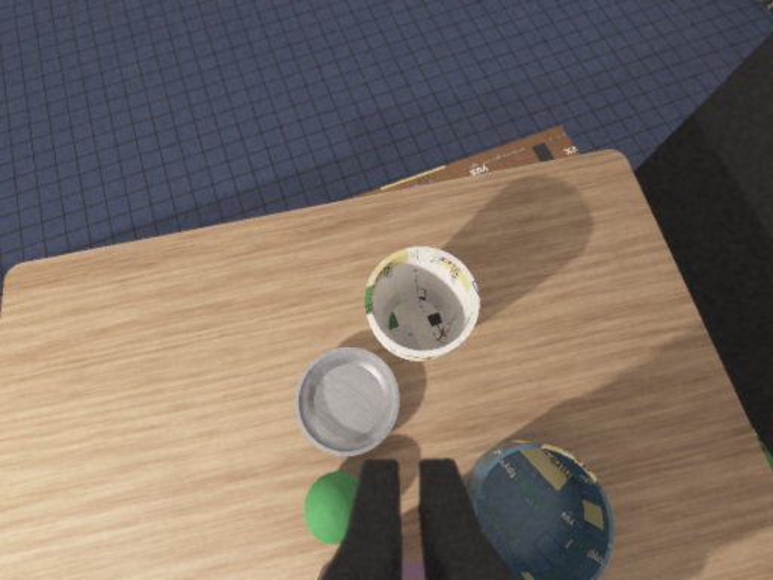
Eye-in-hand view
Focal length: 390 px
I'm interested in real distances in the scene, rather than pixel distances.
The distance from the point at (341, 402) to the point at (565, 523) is 179 mm.
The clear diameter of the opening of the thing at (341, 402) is 71 mm.
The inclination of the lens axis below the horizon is 73°.
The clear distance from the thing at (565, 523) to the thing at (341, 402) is 64 mm.
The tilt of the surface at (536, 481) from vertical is 90°.
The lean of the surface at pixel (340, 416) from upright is 90°.
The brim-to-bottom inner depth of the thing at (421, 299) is 75 mm.
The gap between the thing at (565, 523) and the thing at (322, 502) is 67 mm.
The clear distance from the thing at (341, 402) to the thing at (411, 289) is 10 mm.
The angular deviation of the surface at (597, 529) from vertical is 0°.
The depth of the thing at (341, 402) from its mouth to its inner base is 15 mm.
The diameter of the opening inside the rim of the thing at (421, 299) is 65 mm.
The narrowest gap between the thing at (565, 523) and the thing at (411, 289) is 74 mm.
